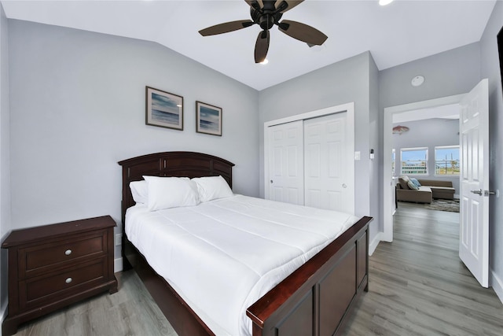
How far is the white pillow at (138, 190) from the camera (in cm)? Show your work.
Opposite edges: (139, 180), (139, 203)
True size: about 28.1 cm
Size in the image = 203 - 180 = 23 px
Focal length: about 190 px
Distance from the camera = focal length * true size / size in the image = 190 * 28.1 / 23 = 232.1 cm
